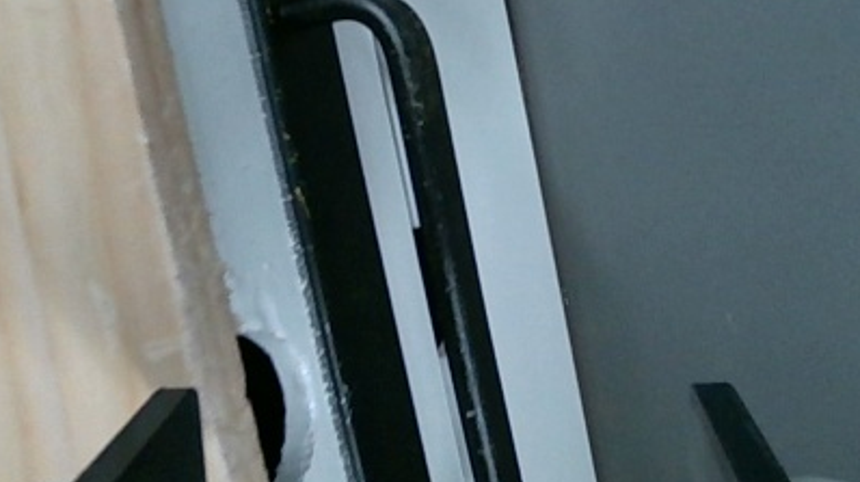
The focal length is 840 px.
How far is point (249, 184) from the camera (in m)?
0.180
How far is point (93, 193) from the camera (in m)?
0.159
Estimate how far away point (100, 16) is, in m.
0.152
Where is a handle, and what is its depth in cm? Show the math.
Location: (290, 7)
Edges: (312, 292), (474, 255)
Span in pixels = sqrt((474 - 312)**2 + (292 - 255)**2) = 166 px
True span ~ 3.8 cm
Distance = focal length * true span / span in pixels = 840 * 3.8 / 166 = 19.2 cm
